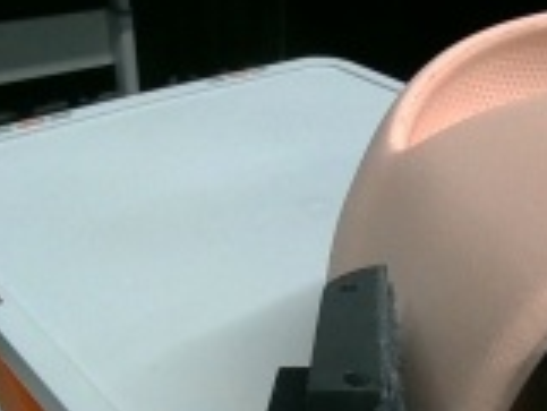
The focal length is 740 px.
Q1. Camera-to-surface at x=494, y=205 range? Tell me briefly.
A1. Depth: 9.1 cm.

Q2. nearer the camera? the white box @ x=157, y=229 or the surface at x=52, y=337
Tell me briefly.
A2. Going with the surface at x=52, y=337.

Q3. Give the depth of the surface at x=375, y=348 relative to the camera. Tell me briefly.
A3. 8.0 cm, roughly.

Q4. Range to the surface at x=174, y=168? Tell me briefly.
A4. 31.0 cm, roughly.

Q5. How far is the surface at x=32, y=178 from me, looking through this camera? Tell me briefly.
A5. Roughly 30.0 cm from the viewpoint.

